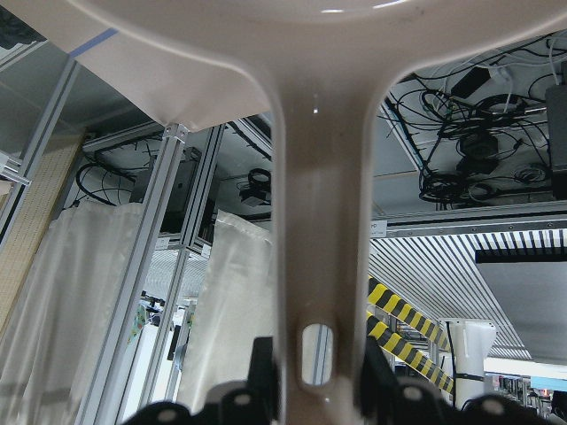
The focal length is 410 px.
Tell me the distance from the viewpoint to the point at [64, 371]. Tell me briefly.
Measured from the camera, the point at [64, 371] is 1667 millimetres away.
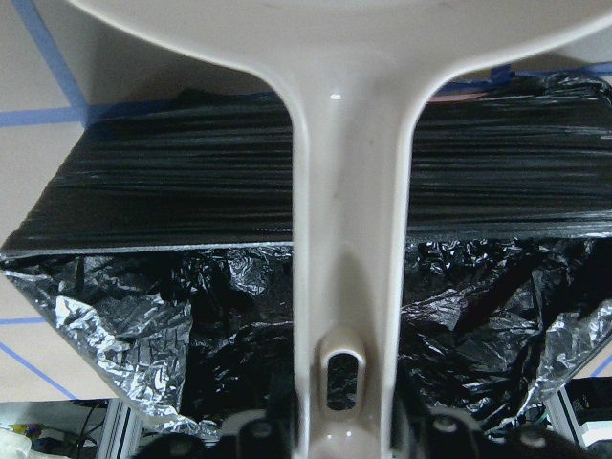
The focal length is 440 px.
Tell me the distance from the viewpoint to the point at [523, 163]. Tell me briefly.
Measured from the camera, the point at [523, 163] is 202 millimetres away.
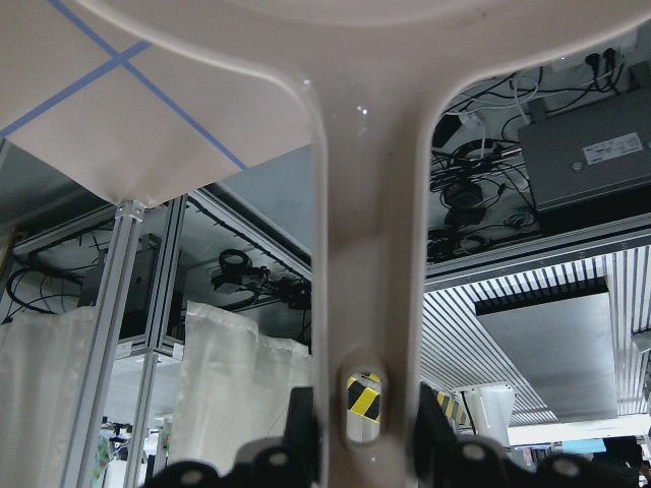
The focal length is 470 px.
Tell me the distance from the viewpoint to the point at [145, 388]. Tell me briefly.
Measured from the camera, the point at [145, 388] is 1451 millimetres away.
